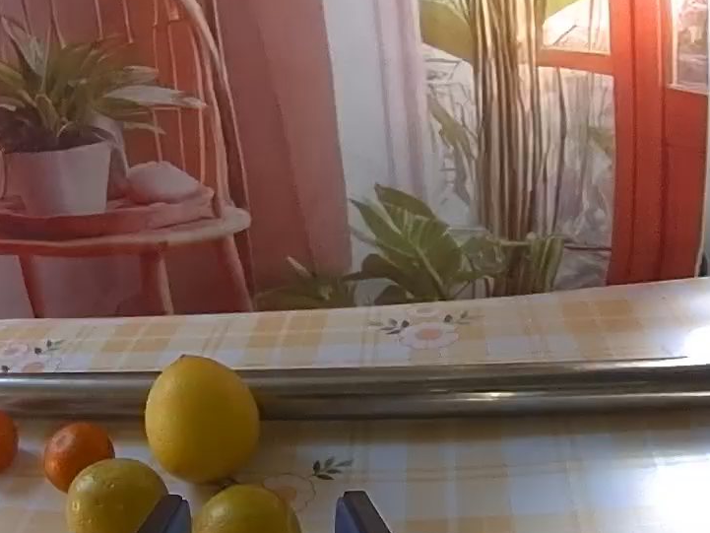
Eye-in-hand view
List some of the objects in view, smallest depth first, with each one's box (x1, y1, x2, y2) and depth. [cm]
1. yellow lemon: [144, 356, 259, 484], 34.0 cm
2. orange fruit: [42, 423, 114, 492], 35.9 cm

